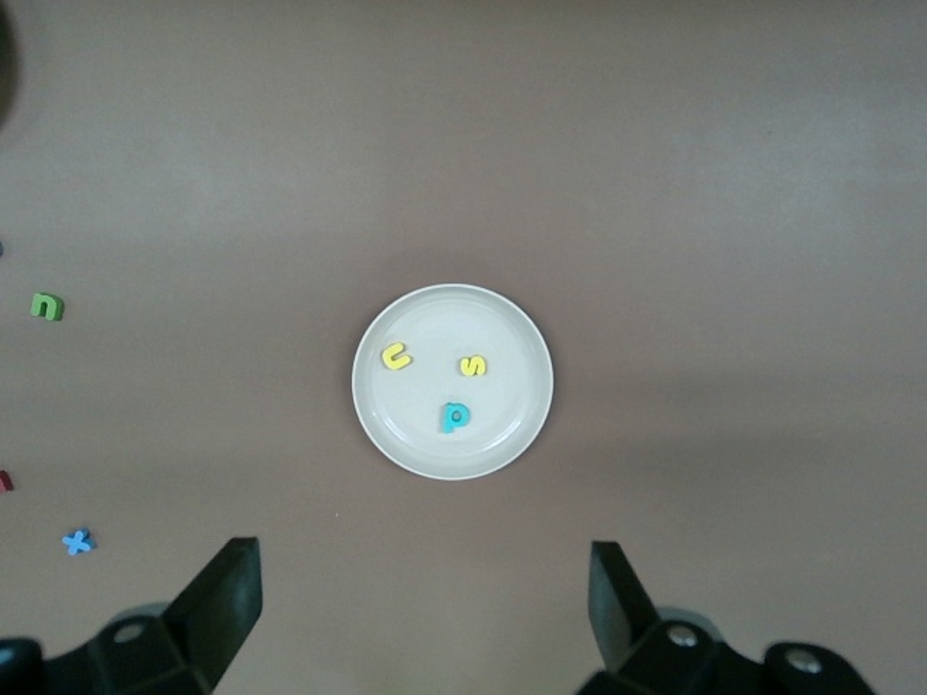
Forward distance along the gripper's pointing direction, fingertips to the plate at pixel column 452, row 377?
406 mm.

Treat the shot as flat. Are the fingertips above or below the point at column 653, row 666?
Above.

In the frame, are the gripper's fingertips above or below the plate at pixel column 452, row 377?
Below.

